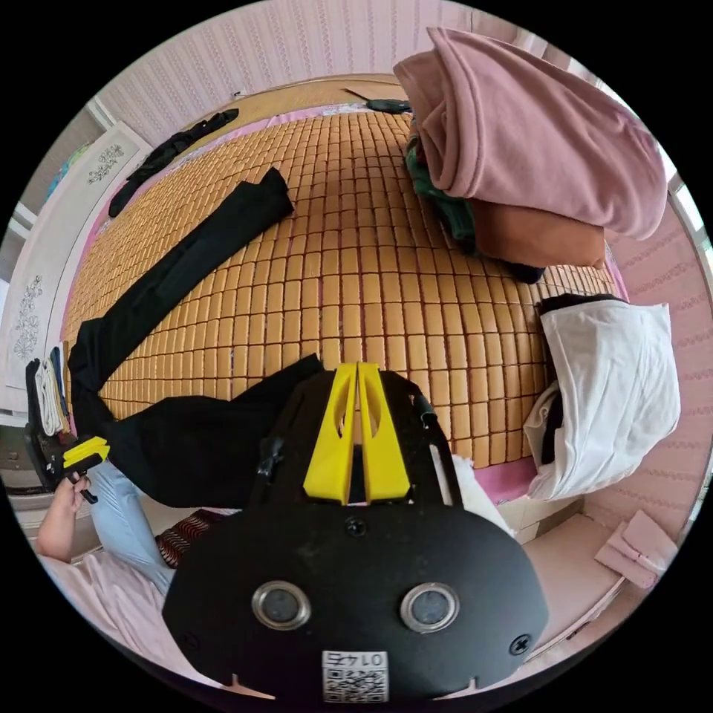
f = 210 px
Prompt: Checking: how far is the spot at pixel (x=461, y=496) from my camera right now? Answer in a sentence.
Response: It's about 2.1 inches away.

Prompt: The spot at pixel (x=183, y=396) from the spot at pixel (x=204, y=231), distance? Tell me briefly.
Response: About 9.6 inches, straight-line.

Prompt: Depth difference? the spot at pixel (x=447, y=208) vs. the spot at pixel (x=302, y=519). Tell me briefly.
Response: Around 5.8 inches deeper.

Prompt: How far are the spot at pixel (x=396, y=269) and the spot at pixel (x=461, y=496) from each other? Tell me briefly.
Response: approx 8.3 inches

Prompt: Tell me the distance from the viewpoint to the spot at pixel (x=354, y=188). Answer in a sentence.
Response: It's 9.1 inches away.

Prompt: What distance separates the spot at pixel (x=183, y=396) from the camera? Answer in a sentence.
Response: It's about 8.0 inches away.

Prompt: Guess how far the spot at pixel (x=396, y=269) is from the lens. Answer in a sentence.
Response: It's roughly 8.2 inches from the lens.

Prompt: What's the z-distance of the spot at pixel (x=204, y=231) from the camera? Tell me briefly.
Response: 8.9 inches or so.

